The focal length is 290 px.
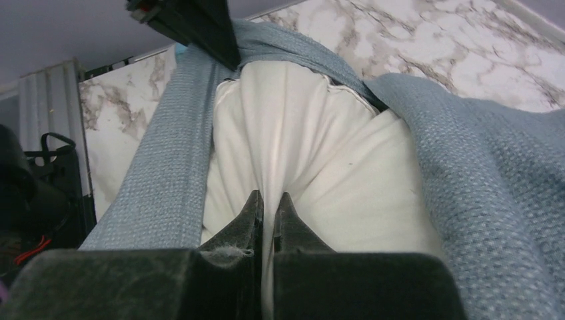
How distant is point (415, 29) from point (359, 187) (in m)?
0.420

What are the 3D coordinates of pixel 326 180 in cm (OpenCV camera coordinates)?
(2.6, 1.1, 17.4)

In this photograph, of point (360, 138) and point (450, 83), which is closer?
point (360, 138)

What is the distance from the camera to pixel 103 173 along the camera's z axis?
0.390 metres

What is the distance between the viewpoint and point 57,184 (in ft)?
1.237

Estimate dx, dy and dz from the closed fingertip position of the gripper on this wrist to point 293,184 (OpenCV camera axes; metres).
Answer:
(0.010, -0.006, 0.012)

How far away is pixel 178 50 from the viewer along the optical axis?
470 mm

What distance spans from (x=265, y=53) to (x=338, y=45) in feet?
0.808

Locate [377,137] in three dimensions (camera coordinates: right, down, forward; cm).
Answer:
(6.1, -1.6, 18.9)

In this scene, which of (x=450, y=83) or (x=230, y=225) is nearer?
(x=230, y=225)

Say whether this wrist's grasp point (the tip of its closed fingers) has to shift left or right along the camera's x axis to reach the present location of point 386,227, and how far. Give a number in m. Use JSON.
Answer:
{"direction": "right", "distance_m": 0.062}

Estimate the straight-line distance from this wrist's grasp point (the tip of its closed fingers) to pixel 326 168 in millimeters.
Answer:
44

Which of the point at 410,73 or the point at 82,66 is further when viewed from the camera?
the point at 82,66

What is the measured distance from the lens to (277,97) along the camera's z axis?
7.32 inches

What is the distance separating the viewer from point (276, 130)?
0.169 metres

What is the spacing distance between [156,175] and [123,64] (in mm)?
435

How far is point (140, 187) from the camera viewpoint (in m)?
0.176

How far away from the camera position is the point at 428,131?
172 millimetres

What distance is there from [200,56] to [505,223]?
24.2 cm

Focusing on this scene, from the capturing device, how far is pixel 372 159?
181mm

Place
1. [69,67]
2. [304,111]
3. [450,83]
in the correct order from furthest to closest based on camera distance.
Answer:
[69,67] > [450,83] > [304,111]

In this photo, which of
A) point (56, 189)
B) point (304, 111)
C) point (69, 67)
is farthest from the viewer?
point (69, 67)

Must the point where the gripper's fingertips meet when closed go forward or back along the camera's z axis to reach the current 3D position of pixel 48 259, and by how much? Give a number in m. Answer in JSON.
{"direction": "back", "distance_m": 0.116}

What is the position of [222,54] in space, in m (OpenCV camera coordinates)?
(-0.054, -0.095, 0.254)

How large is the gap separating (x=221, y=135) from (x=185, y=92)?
5.7 cm

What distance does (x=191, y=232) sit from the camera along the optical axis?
0.164 meters

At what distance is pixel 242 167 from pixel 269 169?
0.086 ft
